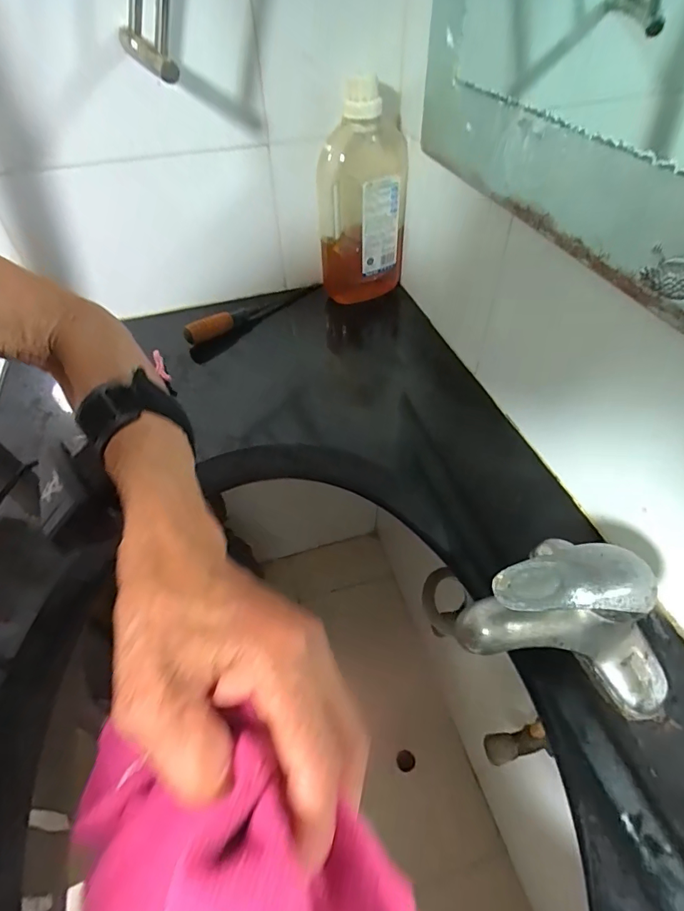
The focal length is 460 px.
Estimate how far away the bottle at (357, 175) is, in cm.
59.4
